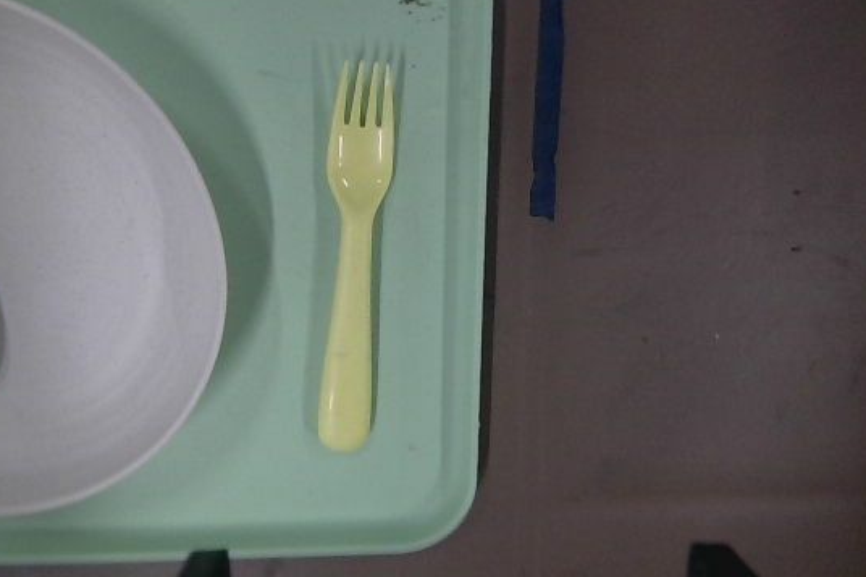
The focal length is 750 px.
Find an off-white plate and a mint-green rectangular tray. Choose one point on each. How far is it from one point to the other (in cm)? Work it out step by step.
Off-white plate: at (96, 228), depth: about 29.3 cm
Mint-green rectangular tray: at (231, 8), depth: about 27.6 cm
Difference in the image plane: about 9.7 cm
Depth difference = 29.3 - 27.6 = 1.7 cm
Straight-line distance = sqrt(difference in the image plane^2 + depth difference^2) = sqrt(9.7^2 + 1.7^2) = 9.8 cm
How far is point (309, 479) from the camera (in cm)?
33.0
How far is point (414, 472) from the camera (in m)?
0.331
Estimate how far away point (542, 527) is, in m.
0.344
